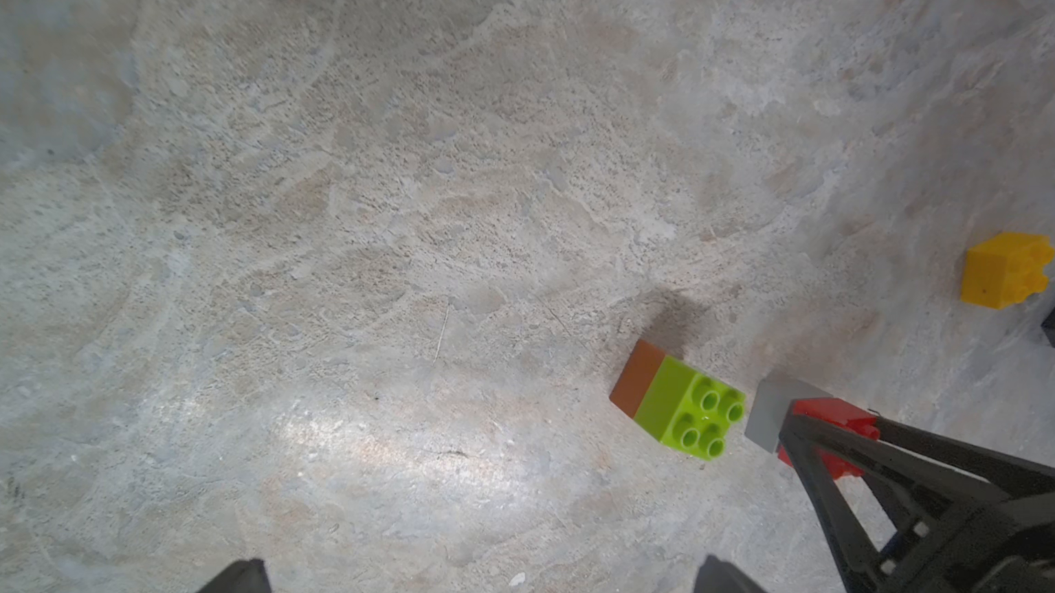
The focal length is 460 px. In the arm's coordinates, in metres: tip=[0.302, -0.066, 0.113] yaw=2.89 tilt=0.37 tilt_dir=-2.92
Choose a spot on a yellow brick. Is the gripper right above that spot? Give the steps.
Yellow brick: at (1003, 263)
Where the gripper would land: (402, 378)
Offset right in the image ≈ 0.325 m
Offset up in the image ≈ 0.026 m
Image right, in the arm's axes = (cos(yaw), sin(yaw)) = (cos(2.89), sin(2.89)) = (-0.969, 0.249)
Image up, in the arm's axes = (-sin(yaw), cos(yaw)) = (-0.249, -0.969)
Move = offset right × image right + offset up × image up = 0.325 × (-0.969, 0.249) + 0.026 × (-0.249, -0.969) = (-0.321, 0.056) m
Target = tip + move = (0.302, -0.066) + (-0.321, 0.056) = (-0.019, -0.010) m
Length of the move = √((-0.321)² + 0.056²) = 0.326 m
Lined up (within 0.02 m)? 0.326 ≥ 0.02, so no
